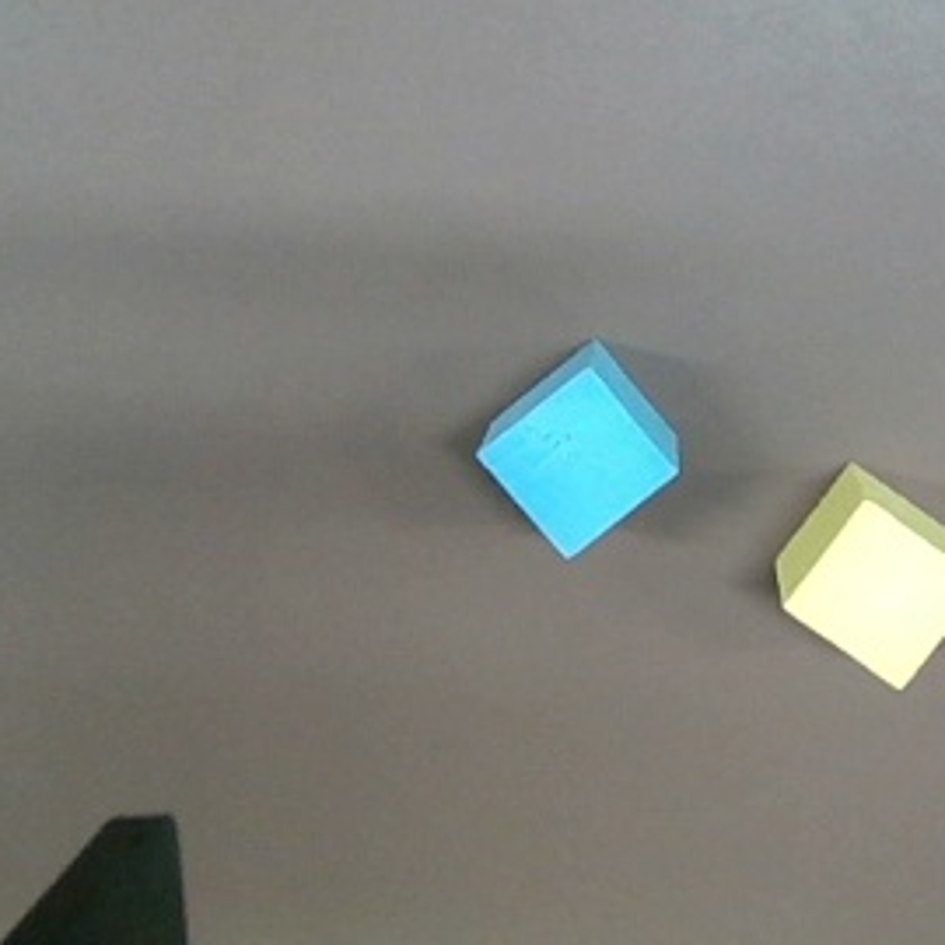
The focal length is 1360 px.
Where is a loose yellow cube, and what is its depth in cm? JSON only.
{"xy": [883, 579], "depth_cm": 56.3}
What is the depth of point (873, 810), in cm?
64.6
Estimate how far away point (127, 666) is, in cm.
63.7
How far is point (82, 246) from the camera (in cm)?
59.8
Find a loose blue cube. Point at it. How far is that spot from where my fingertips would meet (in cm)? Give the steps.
Where the fingertips would meet: at (583, 827), depth ≈ 16.4 cm
Loose blue cube: at (579, 453), depth ≈ 55.5 cm
Forward = object depth - fingertip depth = 55.5 - 16.4 = 39.1 cm
Right of the fingertips ≈ -2.8 cm
Down from the fingertips ≈ -1.1 cm
Distance = sqrt(forward^2 + right^2 + down^2) = sqrt(39.1^2 + (-2.8)^2 + (-1.1)^2) = 39.2 cm
